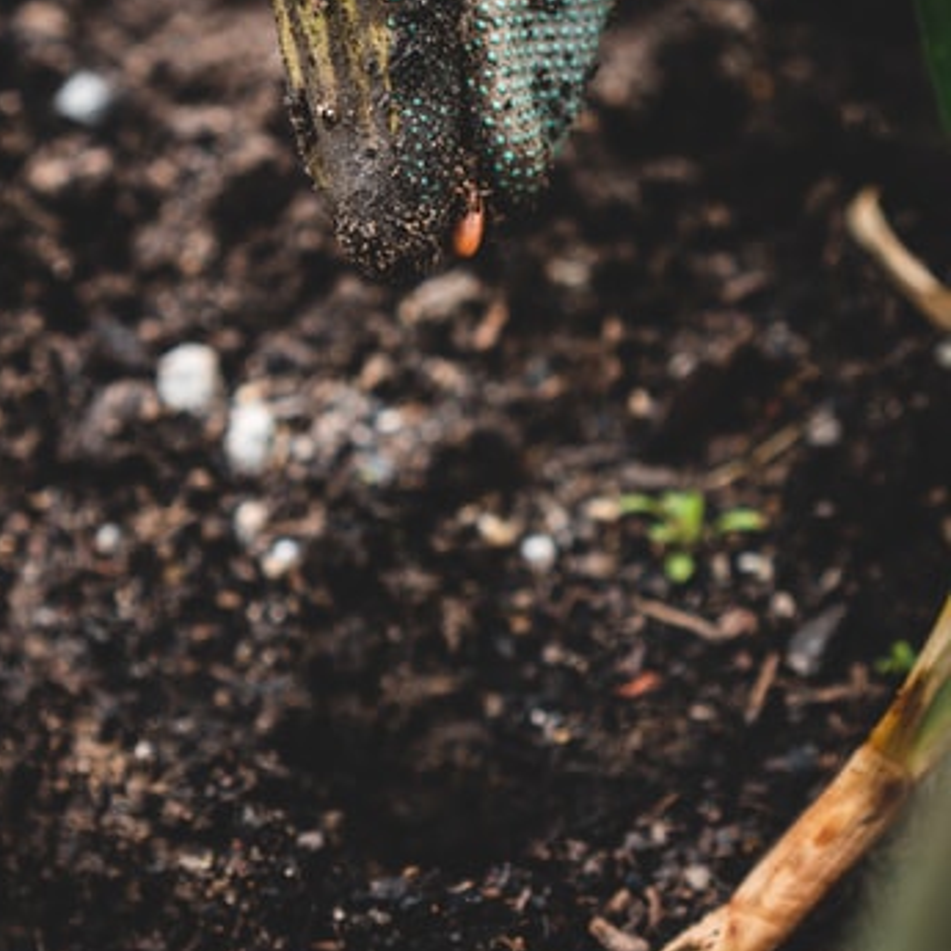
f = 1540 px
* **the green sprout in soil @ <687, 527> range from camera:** 213 mm
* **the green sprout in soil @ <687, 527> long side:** 20 mm
